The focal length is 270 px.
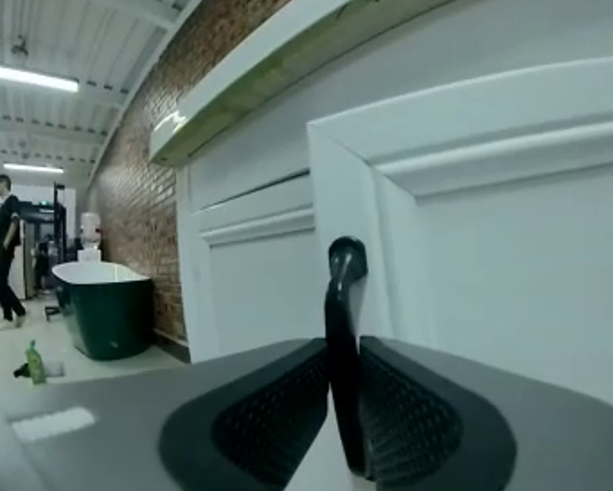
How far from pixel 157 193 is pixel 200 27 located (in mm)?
1227

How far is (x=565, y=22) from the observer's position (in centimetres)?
7.8

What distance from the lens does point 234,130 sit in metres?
0.295

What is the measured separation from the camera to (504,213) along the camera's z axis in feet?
0.399

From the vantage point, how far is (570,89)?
0.085 meters

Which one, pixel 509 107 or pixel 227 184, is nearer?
pixel 509 107

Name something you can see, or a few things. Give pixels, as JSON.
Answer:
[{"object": "handle", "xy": [342, 301]}]

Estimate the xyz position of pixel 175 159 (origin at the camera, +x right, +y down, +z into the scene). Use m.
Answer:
(-0.207, -0.129, 0.395)

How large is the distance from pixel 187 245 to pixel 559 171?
428 mm

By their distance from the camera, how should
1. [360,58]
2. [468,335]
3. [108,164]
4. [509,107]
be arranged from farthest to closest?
[108,164]
[360,58]
[468,335]
[509,107]

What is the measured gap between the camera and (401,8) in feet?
0.456

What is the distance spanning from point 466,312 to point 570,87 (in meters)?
0.138

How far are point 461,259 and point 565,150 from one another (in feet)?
0.270

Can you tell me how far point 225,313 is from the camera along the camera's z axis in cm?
33.1

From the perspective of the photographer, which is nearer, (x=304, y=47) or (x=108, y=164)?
(x=304, y=47)

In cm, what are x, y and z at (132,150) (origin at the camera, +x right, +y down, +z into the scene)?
(-184.1, -93.1, 252.2)

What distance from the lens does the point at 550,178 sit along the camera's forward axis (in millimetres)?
103

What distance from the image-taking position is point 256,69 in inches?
8.37
